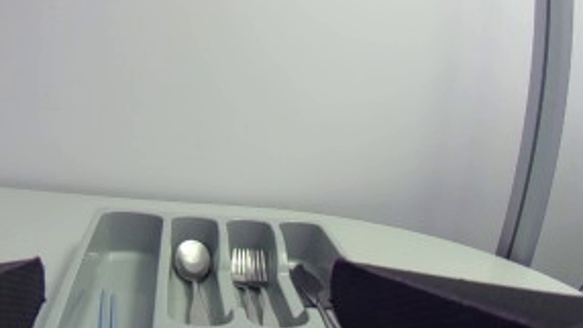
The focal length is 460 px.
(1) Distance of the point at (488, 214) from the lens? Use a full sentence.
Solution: The point at (488, 214) appears at a camera distance of 96.2 cm.
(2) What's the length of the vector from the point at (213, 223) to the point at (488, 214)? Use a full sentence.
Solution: A straight line from the point at (213, 223) to the point at (488, 214) would be 67.6 cm long.
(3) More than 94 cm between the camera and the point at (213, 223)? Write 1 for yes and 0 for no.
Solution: 0
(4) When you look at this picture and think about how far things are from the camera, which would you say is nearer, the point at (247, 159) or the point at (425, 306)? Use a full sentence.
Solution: Out of the point at (247, 159) and the point at (425, 306), closest to the camera is the point at (425, 306).
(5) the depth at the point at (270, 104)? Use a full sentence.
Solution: The z-distance from the camera to the point at (270, 104) is 79.5 cm.
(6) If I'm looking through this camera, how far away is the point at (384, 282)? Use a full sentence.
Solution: In camera coordinates, the point at (384, 282) has a depth of 8.3 cm.
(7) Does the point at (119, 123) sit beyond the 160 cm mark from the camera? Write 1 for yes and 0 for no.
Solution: 0
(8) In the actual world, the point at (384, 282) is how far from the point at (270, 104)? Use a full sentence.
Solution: As the crow flies, the point at (384, 282) to the point at (270, 104) is 72.4 cm.
